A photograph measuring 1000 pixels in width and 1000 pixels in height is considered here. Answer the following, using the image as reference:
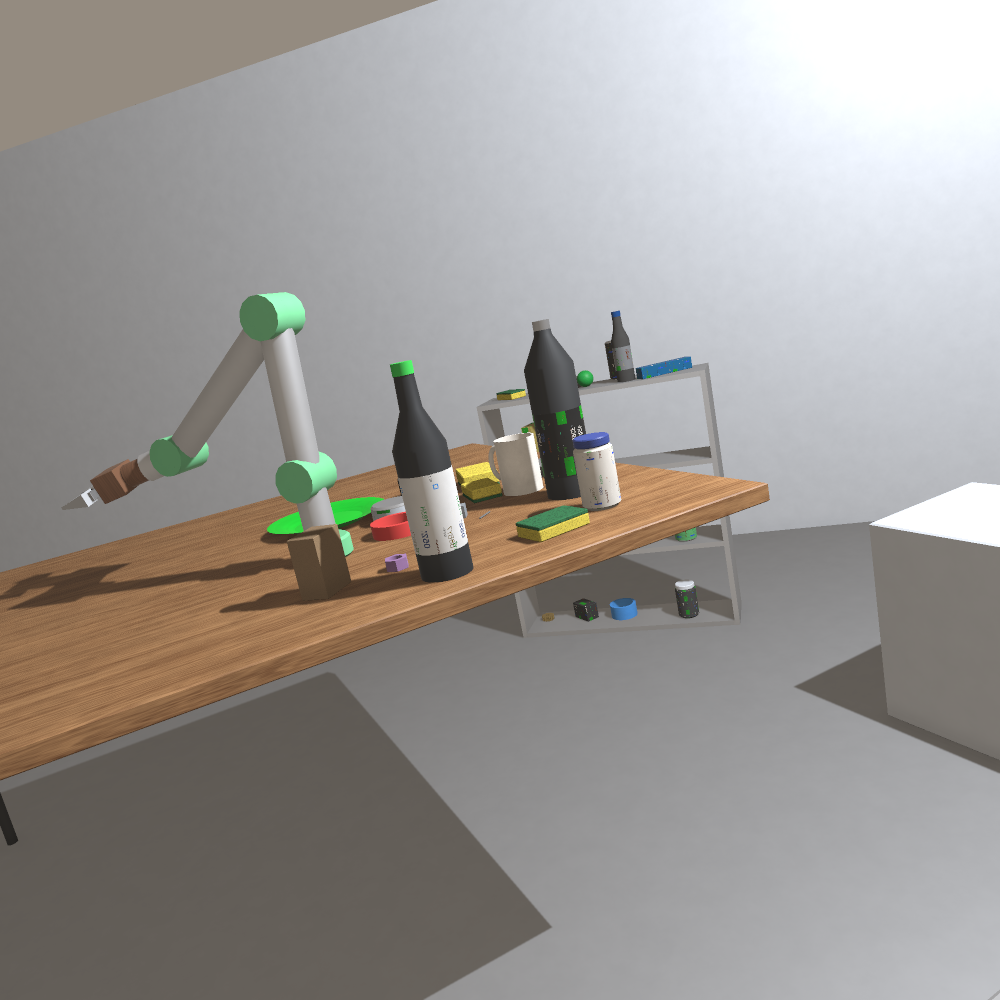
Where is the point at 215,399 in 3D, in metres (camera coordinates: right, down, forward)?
(-0.478, -0.169, 1.378)

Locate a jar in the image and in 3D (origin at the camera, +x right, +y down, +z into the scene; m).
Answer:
[596,471], at (0.154, -0.045, 1.307)

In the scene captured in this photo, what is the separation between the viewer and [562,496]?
1.44 m

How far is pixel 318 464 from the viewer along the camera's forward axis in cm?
133.5

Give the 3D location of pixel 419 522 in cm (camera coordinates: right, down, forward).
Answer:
(-10.9, 3.1, 111.3)

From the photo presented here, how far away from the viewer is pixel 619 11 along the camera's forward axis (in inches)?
129.96

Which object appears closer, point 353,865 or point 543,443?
point 543,443

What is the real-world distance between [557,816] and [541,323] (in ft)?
3.96

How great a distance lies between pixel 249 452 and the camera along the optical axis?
4389mm

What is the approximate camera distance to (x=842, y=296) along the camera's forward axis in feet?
10.98

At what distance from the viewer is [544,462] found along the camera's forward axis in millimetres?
1449

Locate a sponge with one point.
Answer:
(481,490)

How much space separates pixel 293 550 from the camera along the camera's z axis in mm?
1150

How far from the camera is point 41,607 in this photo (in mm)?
1436

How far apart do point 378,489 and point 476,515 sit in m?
0.50

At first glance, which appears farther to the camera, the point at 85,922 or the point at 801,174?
the point at 801,174

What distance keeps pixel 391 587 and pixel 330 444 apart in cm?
319.2

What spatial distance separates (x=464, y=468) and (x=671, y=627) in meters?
1.42

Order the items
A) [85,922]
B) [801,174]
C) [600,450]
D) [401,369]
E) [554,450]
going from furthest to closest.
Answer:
[801,174] → [85,922] → [554,450] → [600,450] → [401,369]
